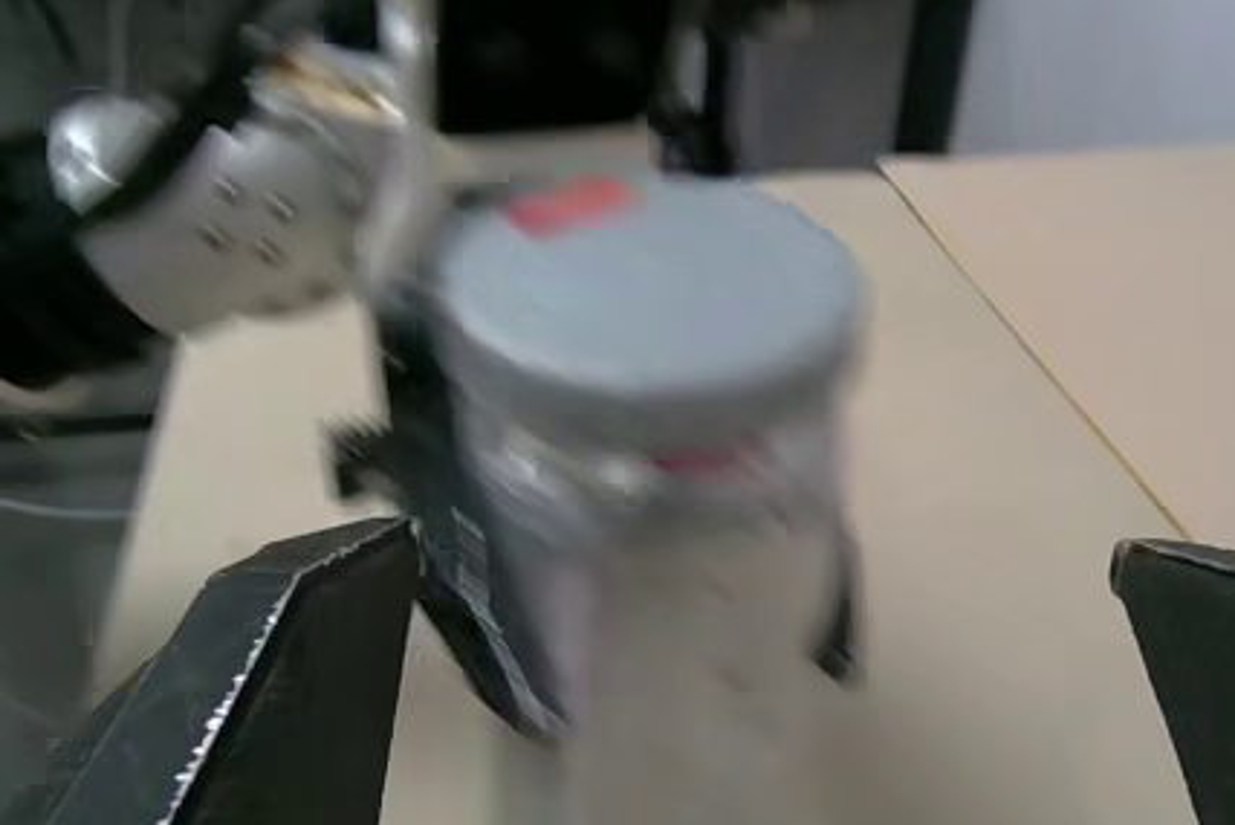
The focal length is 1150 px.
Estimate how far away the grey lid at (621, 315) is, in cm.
13.4
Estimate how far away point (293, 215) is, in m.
0.26
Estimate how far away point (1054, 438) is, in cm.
49.6
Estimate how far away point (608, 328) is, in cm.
12.5
